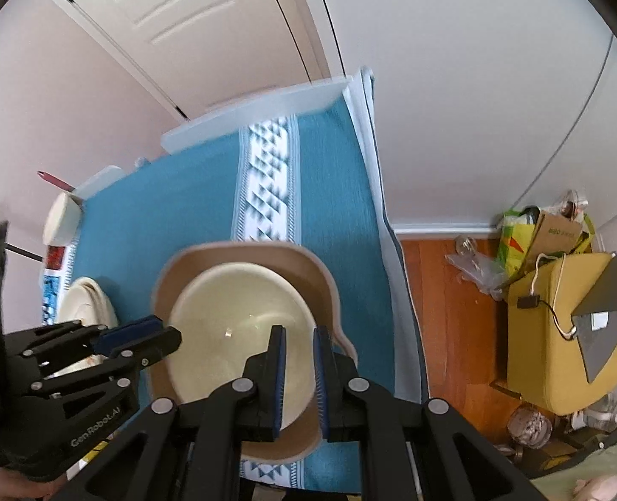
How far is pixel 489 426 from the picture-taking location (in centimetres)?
60.1

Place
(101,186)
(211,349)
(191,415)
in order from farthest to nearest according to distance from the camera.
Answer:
1. (101,186)
2. (211,349)
3. (191,415)

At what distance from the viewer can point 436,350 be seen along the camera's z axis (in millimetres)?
748

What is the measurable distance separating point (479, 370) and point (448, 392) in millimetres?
133

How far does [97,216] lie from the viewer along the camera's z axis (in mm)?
318

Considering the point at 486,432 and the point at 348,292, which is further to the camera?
the point at 486,432

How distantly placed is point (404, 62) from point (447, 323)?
77.0 centimetres

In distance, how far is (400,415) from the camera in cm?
6.4

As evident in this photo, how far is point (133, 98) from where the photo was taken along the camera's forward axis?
2.783ft

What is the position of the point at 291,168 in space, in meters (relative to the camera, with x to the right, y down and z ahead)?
(-0.016, -0.078, 0.239)

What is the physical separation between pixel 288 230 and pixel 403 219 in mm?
716

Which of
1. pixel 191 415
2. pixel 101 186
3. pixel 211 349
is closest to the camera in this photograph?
pixel 191 415

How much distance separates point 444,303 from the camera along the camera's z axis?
2.588 feet

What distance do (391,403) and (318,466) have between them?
0.150 m

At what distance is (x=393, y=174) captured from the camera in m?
0.620

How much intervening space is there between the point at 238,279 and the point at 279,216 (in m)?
0.093

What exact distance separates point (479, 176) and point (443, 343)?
1.760 ft

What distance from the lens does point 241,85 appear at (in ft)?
3.400

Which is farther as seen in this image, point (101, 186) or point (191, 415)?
point (101, 186)

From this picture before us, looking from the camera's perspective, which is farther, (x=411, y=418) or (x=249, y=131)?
(x=249, y=131)

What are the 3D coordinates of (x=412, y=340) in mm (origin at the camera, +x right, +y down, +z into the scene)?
(64, 54, 145)

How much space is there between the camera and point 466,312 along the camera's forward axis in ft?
2.499

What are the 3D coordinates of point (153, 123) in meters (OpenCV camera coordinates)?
(-0.743, -0.644, 1.010)
